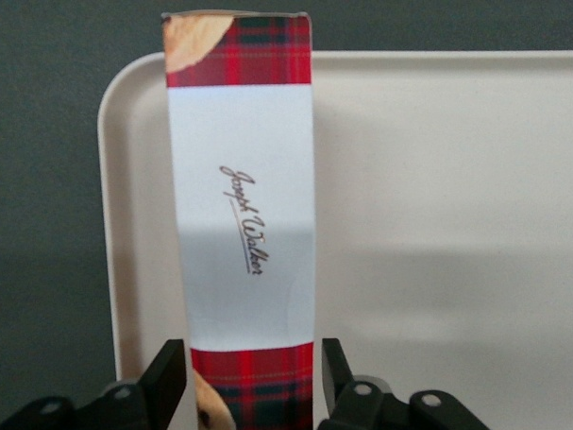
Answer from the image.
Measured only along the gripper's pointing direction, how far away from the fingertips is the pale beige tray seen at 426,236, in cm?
3.1 cm ahead.
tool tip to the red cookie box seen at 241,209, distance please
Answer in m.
roughly 0.085 m
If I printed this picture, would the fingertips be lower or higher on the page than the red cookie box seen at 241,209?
In the picture, the fingertips appear lower than the red cookie box seen at 241,209.
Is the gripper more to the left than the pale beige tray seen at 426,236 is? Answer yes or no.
yes
